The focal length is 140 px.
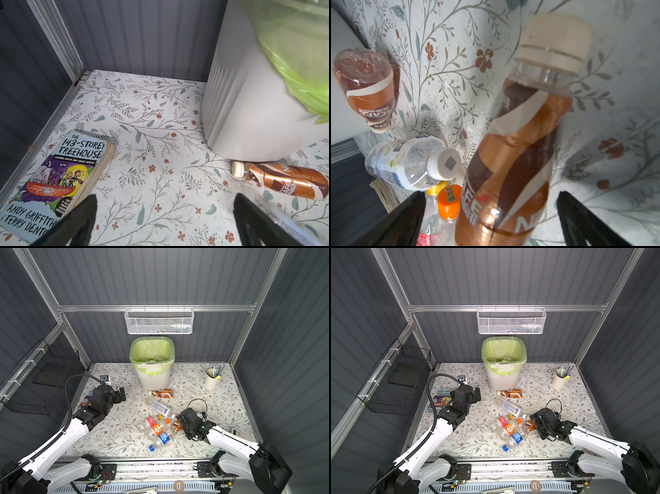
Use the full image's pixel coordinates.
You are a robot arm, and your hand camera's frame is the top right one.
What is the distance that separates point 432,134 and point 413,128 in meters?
0.057

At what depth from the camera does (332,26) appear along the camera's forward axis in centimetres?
20.9

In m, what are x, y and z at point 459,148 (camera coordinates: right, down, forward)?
(-0.045, 0.030, 0.172)

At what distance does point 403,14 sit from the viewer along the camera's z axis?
15.4 cm

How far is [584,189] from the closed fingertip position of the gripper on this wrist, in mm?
67

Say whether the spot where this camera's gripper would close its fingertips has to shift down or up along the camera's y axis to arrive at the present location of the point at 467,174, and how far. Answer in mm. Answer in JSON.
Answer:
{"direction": "up", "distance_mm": 17}

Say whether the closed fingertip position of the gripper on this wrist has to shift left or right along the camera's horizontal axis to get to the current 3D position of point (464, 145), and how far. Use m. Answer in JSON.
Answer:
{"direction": "left", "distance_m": 0.033}

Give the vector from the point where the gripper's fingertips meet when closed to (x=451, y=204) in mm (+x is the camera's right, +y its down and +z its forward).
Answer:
(-42, 31, 50)

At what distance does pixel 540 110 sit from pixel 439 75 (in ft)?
0.412

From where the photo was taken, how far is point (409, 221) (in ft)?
0.255

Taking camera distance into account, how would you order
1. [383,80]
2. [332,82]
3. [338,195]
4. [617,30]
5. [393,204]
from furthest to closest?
1. [338,195]
2. [393,204]
3. [332,82]
4. [383,80]
5. [617,30]

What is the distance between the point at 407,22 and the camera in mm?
154

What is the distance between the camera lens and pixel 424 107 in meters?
0.191

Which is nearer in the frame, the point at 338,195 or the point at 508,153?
the point at 508,153

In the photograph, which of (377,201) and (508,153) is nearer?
(508,153)

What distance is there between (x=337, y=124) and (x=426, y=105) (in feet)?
0.613

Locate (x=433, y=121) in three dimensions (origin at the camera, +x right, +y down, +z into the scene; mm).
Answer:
(-86, -1, 188)

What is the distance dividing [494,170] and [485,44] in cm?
8.9

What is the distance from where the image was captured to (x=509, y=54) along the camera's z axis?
0.328ft

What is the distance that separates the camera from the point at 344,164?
0.638 m

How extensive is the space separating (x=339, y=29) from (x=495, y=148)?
0.327 m

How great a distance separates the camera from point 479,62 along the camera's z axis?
0.382 feet

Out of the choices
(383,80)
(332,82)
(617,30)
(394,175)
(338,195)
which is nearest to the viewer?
(617,30)

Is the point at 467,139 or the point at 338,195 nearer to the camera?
the point at 467,139

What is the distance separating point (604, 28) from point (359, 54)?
249 mm

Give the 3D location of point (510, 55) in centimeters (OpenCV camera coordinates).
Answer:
(1.1, -4.6, 9.9)

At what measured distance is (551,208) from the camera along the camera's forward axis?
0.400 ft
